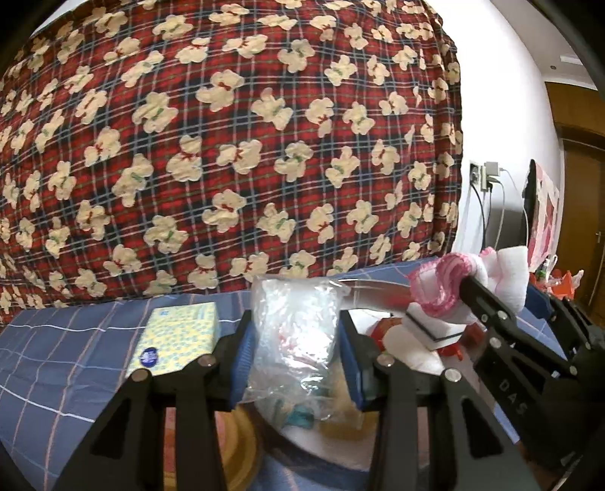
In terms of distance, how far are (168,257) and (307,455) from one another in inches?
14.53

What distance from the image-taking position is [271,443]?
0.129 meters

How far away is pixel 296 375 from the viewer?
0.100 meters

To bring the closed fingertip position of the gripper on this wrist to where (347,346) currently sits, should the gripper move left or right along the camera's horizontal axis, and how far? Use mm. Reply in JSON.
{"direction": "right", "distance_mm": 22}

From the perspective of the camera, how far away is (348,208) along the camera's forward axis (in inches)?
18.08

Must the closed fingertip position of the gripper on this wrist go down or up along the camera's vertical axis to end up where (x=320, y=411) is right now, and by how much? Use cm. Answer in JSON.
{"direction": "down", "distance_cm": 4.3}

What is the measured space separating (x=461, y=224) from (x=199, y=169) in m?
0.754

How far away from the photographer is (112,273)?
327 mm

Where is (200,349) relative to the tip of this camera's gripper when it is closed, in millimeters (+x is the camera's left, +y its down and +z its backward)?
(94, 56, -73)

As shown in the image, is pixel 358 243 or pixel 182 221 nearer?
pixel 182 221

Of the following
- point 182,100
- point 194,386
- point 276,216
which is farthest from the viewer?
point 276,216

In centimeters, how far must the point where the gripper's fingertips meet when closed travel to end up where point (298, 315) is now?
2.2

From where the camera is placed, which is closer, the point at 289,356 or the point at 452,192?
the point at 289,356

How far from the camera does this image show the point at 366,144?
1.373ft

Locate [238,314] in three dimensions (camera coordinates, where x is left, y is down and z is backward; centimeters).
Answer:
(9.2, 9.0, -35.5)

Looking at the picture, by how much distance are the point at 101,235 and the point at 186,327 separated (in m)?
0.252

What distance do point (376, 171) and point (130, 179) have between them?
467 millimetres

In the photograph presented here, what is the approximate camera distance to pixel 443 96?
40.2 cm

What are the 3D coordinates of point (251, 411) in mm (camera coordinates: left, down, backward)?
(33, 115, -143)

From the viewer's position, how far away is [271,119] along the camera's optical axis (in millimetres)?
340

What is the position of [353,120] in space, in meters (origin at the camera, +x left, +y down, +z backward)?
(-0.117, -0.279, -0.397)

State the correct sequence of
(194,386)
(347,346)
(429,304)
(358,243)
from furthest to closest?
(358,243) → (429,304) → (347,346) → (194,386)

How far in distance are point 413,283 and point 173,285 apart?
1.292 feet

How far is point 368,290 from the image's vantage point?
1.078 ft

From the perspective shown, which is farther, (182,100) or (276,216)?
(276,216)

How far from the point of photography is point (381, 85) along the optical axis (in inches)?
14.91

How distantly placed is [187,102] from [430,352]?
0.456m
